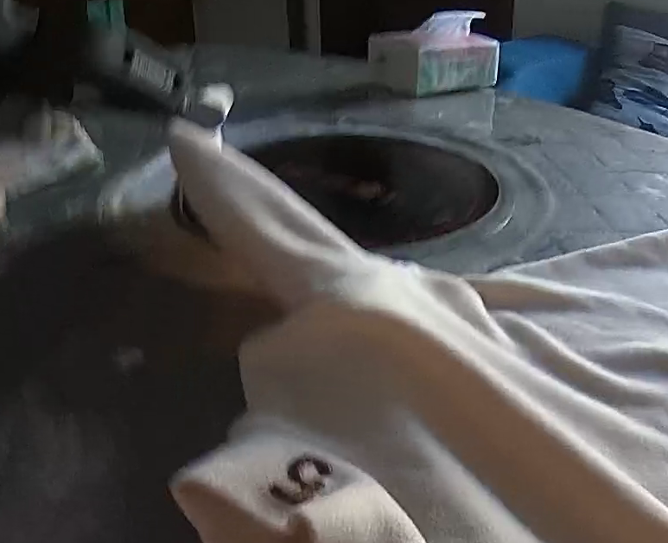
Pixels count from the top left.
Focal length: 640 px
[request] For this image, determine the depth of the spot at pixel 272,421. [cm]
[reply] Roughly 22 cm.
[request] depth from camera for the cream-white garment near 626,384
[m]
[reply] It's about 0.26 m away.
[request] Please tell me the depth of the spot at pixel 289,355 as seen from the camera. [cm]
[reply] Roughly 24 cm.
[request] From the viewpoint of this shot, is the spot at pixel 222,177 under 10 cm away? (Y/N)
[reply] N.
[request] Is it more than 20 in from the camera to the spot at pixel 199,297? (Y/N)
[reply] N.
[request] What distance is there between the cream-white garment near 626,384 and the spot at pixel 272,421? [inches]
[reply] Looks like 6 in.
